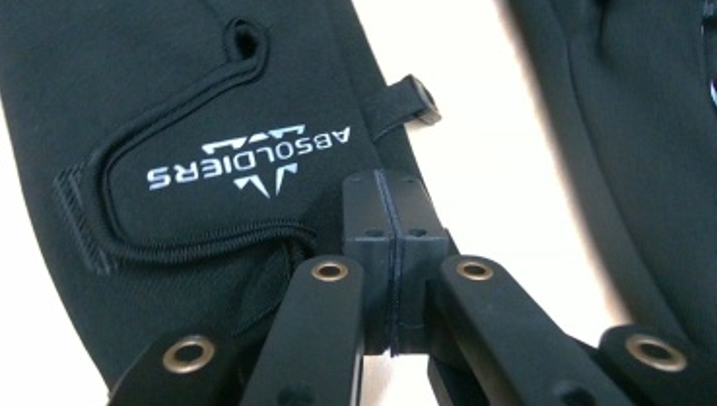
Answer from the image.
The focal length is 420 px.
The distance between the camera and the spot at pixel column 471, row 280 comes out to seven centimetres.
The spot at pixel column 348, row 272 lies at roughly seven centimetres from the camera.
In this image, the depth of the spot at pixel column 342, row 325 is roughly six centimetres.
The spot at pixel column 362, row 247 has a depth from the camera of eight centimetres.
